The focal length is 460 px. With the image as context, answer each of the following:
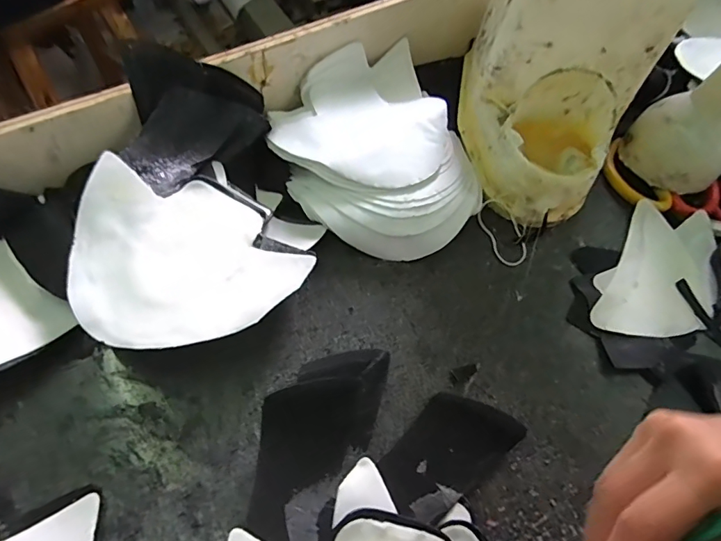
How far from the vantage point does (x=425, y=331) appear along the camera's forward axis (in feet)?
1.201

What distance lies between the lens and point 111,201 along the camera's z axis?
1.108 feet

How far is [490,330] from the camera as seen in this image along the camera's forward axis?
37.1cm

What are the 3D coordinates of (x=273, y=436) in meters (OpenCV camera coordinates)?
(-0.054, 0.103, 0.283)

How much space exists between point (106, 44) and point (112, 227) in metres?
1.159

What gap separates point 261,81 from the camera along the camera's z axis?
423 mm

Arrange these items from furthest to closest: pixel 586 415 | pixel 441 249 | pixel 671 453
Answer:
pixel 441 249 → pixel 586 415 → pixel 671 453

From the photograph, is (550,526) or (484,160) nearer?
(550,526)

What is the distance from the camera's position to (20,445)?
28.9cm

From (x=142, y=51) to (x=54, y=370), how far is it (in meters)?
0.252

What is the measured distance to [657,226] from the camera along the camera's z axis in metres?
0.440

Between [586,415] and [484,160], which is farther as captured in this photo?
[484,160]

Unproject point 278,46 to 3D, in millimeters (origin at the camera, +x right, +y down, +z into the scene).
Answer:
(-75, -202, 413)

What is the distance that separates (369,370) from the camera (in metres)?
0.321

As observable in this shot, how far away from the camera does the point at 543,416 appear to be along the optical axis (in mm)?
344

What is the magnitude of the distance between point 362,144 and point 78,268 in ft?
0.795

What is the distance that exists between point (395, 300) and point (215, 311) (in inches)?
5.64

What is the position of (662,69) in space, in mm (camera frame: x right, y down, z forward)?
(343, -229, 547)

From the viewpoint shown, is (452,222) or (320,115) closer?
(452,222)

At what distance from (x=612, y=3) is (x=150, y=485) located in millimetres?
483

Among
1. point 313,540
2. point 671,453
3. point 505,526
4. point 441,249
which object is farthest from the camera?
point 441,249

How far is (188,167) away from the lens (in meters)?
0.379

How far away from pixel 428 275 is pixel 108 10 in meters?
1.010
